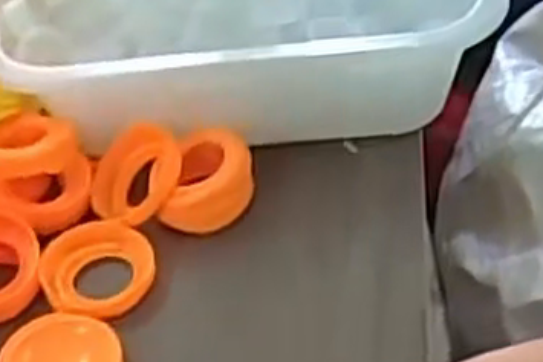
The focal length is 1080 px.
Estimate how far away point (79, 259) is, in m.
0.56
